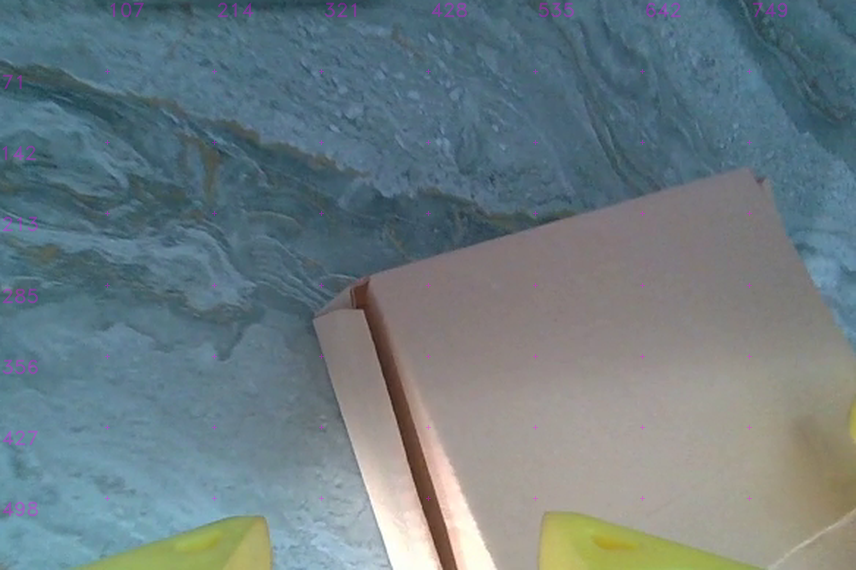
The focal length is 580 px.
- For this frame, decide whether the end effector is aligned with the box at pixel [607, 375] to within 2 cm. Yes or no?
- no
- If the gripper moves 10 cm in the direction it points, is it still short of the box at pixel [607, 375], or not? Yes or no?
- no
